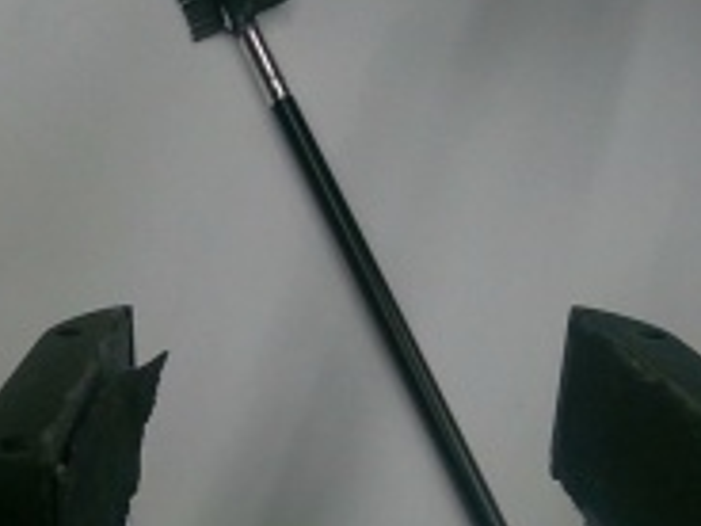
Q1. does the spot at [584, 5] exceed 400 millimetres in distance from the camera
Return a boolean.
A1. False

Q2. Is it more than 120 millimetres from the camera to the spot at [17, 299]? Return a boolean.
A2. True

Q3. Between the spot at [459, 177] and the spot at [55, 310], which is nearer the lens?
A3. The spot at [55, 310]

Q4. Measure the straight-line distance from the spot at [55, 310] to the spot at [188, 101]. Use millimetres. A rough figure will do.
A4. Approx. 57 millimetres

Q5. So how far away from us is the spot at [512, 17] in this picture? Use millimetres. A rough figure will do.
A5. Approx. 212 millimetres

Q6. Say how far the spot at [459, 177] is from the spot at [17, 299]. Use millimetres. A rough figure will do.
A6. Approx. 102 millimetres

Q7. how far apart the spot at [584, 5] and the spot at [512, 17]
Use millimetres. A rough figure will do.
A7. Approx. 19 millimetres

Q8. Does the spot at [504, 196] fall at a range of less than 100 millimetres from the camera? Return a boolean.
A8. False

